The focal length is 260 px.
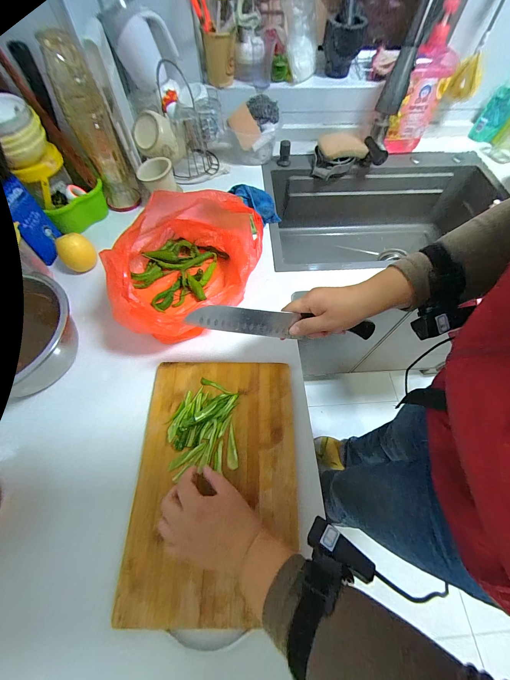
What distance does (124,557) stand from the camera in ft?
1.06

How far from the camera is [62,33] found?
0.39m

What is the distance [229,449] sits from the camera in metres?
0.39

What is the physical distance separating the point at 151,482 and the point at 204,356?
0.697ft

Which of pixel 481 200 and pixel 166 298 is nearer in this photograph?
pixel 166 298

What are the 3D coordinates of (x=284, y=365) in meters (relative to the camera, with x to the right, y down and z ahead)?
(0.053, 0.045, 0.460)

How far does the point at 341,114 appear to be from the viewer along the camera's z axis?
76.0 centimetres

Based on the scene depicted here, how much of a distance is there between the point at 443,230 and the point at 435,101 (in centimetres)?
38.7

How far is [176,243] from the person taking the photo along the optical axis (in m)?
0.57

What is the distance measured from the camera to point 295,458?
0.39 meters

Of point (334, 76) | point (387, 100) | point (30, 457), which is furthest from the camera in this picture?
point (334, 76)

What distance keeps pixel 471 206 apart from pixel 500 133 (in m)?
0.20

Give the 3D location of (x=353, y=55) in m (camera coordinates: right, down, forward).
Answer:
(0.272, -0.789, 0.714)

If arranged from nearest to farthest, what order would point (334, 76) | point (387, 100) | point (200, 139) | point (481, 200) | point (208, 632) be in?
point (208, 632) → point (387, 100) → point (200, 139) → point (334, 76) → point (481, 200)

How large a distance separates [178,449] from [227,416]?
86 mm

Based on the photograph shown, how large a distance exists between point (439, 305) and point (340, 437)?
0.94 metres

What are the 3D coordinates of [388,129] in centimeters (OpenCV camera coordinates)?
(36.7, -57.8, 70.9)

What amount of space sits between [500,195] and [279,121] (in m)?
0.62

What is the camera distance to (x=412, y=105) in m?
0.69

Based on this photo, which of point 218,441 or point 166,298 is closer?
point 218,441

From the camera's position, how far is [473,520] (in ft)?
0.90

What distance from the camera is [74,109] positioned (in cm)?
45.6

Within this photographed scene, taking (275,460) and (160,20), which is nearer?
(275,460)
